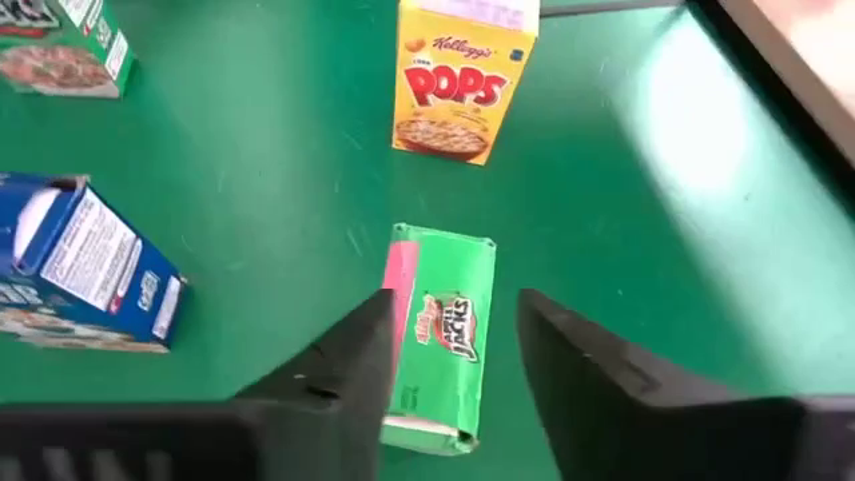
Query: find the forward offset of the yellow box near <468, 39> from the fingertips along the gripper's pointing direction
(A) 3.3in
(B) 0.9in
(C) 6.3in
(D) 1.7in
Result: (C) 6.3in
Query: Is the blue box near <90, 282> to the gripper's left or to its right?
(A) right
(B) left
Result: (B) left
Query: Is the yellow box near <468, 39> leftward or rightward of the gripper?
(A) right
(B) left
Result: (A) right
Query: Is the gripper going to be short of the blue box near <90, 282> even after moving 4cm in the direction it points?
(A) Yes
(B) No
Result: (A) Yes
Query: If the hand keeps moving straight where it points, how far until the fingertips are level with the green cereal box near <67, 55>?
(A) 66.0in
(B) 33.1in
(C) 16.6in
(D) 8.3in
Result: (D) 8.3in
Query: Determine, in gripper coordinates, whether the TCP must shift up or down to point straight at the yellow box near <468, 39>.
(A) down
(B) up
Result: (B) up
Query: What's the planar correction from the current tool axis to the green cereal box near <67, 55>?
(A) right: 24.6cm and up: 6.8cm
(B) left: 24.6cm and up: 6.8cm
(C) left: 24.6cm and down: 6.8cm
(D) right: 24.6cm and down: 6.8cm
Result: (B) left: 24.6cm and up: 6.8cm
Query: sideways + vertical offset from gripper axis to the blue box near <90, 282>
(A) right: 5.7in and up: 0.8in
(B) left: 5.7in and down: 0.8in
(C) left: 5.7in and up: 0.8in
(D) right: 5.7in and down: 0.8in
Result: (B) left: 5.7in and down: 0.8in
